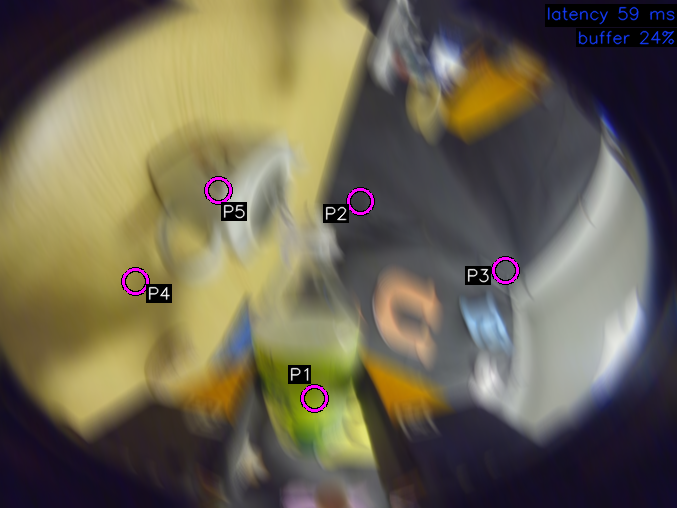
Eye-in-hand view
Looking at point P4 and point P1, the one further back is point P4.
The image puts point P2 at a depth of 106.8 cm.
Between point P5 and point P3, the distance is 172.8 cm.
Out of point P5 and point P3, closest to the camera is point P5.
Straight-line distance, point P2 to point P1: 104.8 cm.
